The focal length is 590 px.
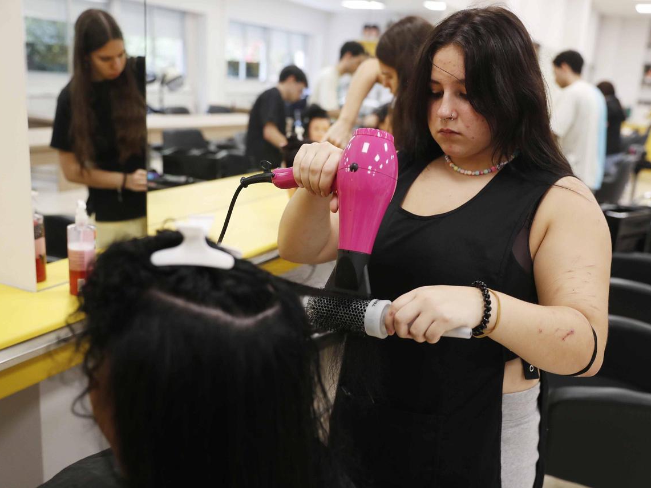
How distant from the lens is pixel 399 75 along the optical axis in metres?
1.79

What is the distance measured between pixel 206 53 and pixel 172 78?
0.64 metres

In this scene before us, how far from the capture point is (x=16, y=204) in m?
1.43

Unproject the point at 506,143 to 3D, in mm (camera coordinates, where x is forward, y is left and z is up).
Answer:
(974, -302, 167)

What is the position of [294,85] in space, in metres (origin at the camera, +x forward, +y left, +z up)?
(3.58, 0.19, 0.97)

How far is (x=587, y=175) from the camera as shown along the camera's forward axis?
4519mm

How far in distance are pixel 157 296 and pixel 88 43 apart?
1403mm

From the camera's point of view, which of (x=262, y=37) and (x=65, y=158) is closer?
(x=65, y=158)

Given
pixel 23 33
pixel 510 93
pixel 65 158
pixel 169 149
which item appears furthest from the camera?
pixel 169 149

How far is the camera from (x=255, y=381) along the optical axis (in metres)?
0.58

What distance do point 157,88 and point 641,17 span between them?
1305 centimetres

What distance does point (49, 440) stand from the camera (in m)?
1.53

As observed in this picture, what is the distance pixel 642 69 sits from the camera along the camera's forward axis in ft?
41.2

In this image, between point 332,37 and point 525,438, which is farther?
point 332,37

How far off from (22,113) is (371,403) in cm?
104

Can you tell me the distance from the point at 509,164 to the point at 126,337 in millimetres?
697

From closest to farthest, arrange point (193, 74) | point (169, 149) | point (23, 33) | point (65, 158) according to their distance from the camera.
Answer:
point (23, 33) < point (65, 158) < point (169, 149) < point (193, 74)

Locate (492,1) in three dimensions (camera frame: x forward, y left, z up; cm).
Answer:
(109, -31, 45)

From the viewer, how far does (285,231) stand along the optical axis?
3.40 feet

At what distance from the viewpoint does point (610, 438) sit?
1555 mm

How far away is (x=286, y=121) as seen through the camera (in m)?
3.22

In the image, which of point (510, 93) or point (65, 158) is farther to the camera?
point (65, 158)

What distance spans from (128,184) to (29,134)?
0.52 meters
